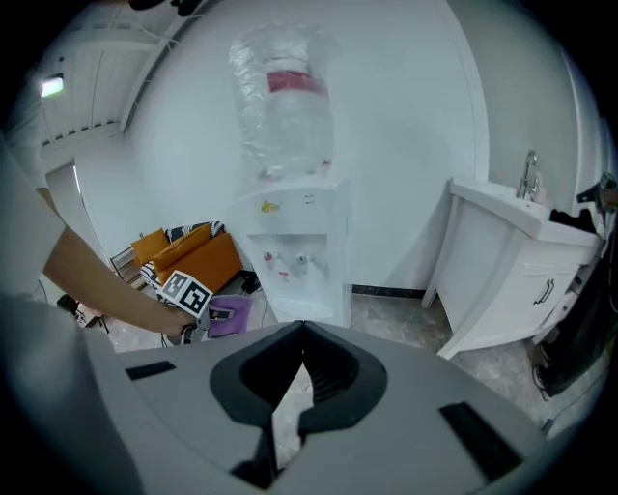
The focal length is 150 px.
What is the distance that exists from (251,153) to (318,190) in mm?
216

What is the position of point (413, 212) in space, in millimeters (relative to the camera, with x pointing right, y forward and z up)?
(537, 637, 182)

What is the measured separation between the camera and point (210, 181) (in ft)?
3.305

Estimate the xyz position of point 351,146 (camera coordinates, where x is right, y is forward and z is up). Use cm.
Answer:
(20.3, 59.3, 47.9)

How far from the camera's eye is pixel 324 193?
0.880ft

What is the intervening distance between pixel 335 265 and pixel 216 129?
3.965ft

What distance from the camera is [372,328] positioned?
79.2cm

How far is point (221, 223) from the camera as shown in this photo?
1.192 meters

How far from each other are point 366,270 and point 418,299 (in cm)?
46.6

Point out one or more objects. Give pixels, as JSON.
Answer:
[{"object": "clear bottle", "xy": [283, 97]}]

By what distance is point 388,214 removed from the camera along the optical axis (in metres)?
0.690

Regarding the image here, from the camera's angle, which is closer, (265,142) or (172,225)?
(265,142)

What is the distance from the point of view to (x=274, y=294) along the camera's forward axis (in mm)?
535

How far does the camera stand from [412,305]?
838 mm

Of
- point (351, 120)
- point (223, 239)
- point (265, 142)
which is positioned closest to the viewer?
point (265, 142)

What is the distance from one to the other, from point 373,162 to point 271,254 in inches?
24.15

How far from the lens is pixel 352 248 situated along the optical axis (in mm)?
864

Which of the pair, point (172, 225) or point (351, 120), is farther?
point (172, 225)
